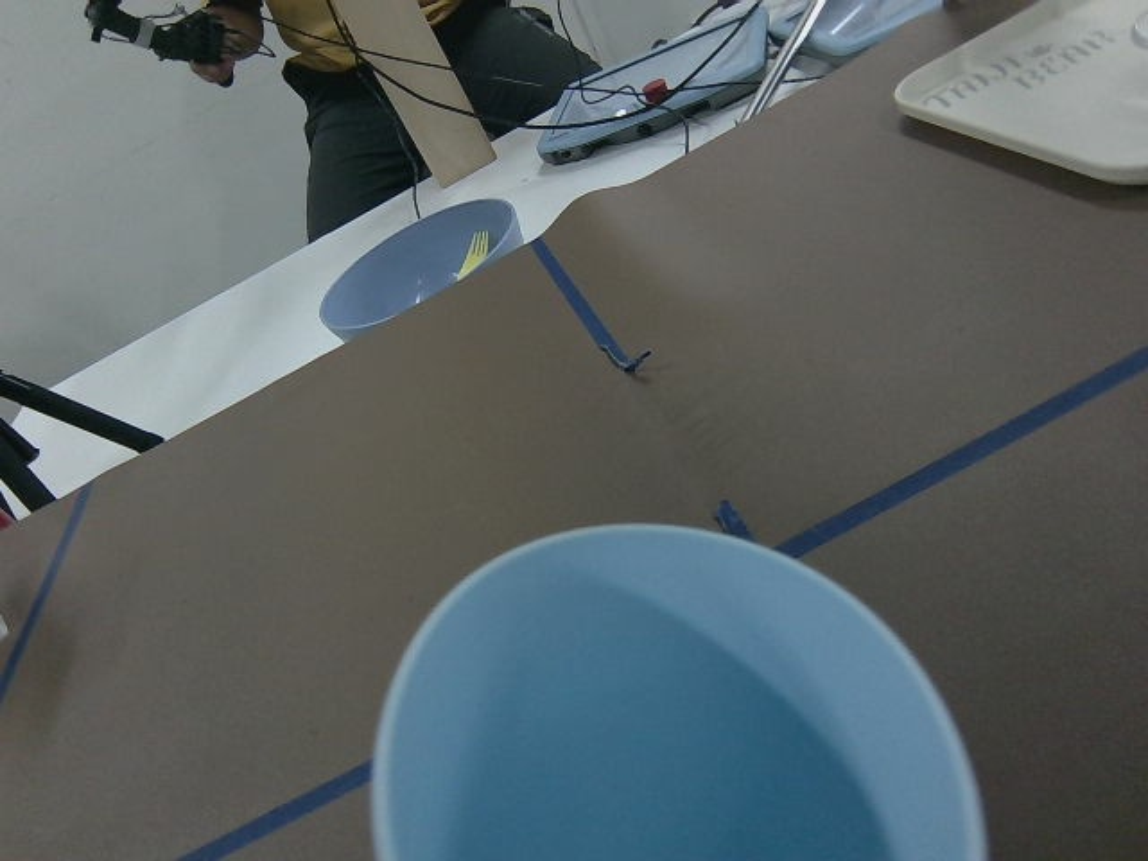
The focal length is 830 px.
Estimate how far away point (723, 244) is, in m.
0.517
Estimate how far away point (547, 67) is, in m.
1.313
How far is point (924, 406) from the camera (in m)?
0.347
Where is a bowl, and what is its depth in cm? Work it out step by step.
Position in the image: (417, 260)
Edge pixels: (320, 317), (514, 208)
Size in pixels = sqrt((514 - 320)^2 + (317 - 208)^2) = 223 px
Physical size: about 19.6 cm
Depth = focal length * physical size / size in pixels = 830 * 19.6 / 223 = 73.0 cm
